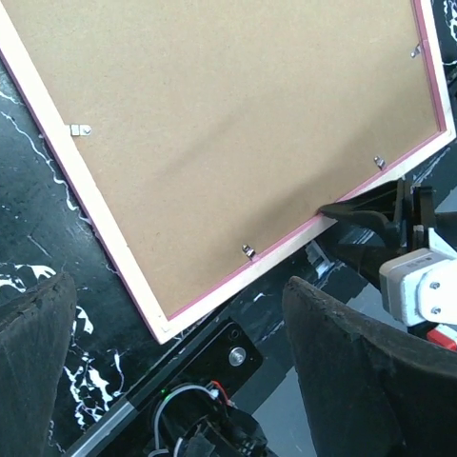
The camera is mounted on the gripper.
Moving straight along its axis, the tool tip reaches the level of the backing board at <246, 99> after 26.0 cm.
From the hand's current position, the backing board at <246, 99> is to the right.
